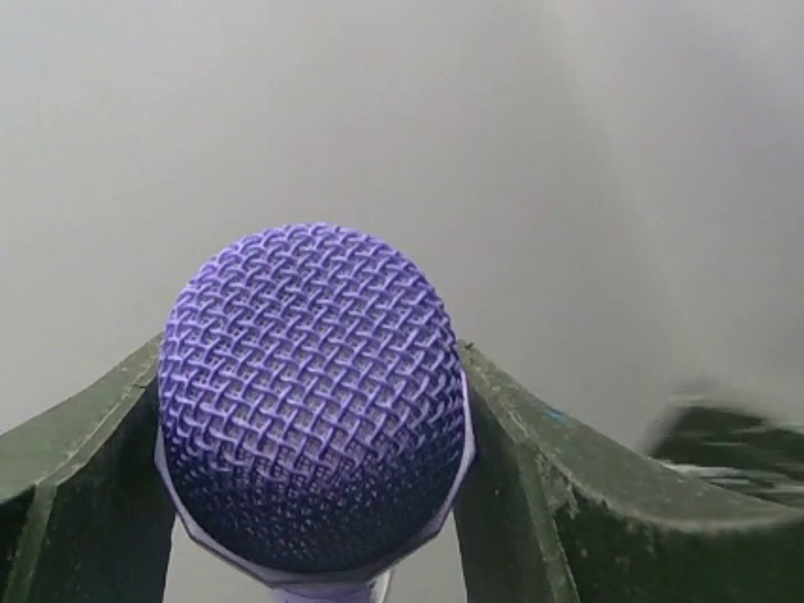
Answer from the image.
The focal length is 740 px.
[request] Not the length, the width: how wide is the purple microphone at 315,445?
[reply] 4.9 centimetres
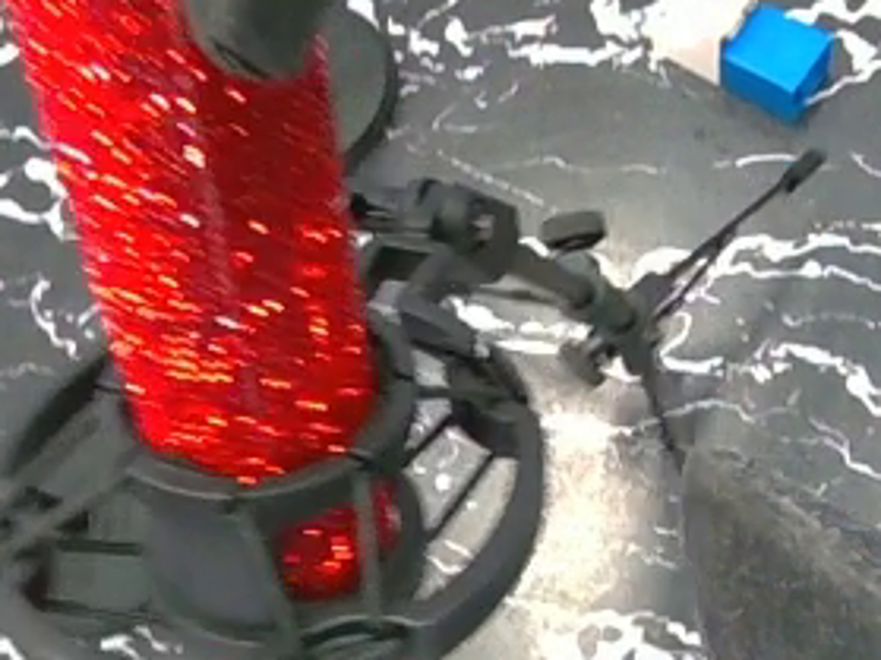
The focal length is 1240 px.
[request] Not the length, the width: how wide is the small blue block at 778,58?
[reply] 4.6 centimetres
